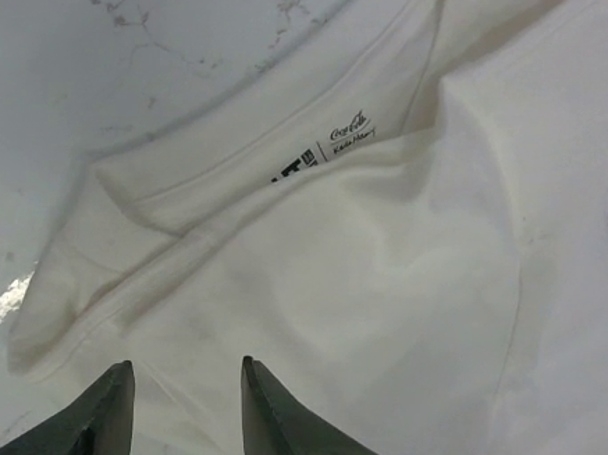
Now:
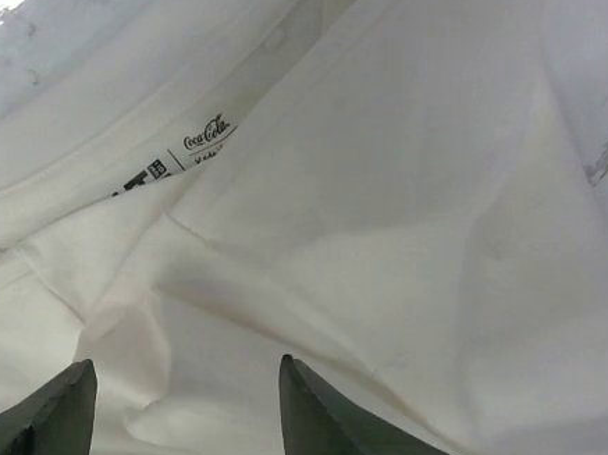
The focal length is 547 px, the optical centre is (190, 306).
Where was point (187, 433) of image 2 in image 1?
hidden
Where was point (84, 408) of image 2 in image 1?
on the gripper
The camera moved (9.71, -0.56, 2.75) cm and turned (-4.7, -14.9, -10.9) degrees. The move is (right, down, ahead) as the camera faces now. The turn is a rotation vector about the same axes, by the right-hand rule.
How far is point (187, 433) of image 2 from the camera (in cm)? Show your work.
Same point in image 1: hidden, so can't triangulate
Depth by eye ≈ 22.0 cm
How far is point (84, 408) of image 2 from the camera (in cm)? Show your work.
Same point in image 1: it moves with the camera, so can't triangulate
Depth by eye ≈ 12.3 cm
